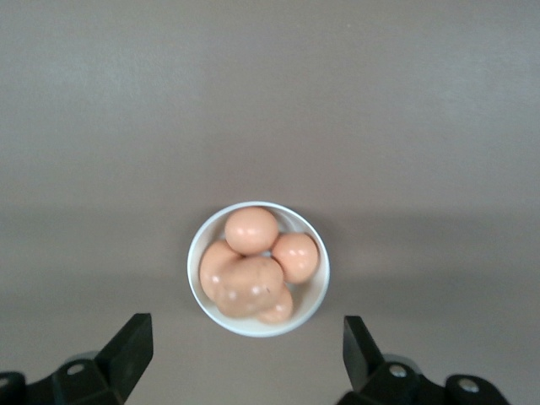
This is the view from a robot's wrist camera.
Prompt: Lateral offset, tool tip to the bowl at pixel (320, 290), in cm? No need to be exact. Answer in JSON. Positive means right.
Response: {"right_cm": 5}

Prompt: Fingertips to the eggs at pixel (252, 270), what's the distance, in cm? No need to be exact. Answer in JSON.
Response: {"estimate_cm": 8}

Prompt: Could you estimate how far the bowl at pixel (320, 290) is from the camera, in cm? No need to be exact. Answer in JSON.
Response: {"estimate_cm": 28}

